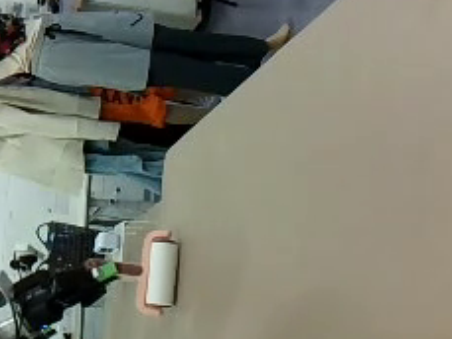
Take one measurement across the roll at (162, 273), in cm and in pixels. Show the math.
True size ≈ 10.5 cm
Opposite edges: (159, 306), (165, 241)
Apparent size = sqrt((165 - 159)^2 + (306 - 241)^2) = 65 px
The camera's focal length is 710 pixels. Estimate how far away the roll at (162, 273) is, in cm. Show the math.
Depth = focal length * true size / apparent size = 710 * 10.5 / 65 = 114.7 cm
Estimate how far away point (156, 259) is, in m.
1.145
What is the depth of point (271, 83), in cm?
77.8
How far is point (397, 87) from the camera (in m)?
0.507
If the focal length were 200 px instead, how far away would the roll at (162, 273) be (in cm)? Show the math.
Depth = focal length * true size / apparent size = 200 * 10.5 / 65 = 32.3 cm
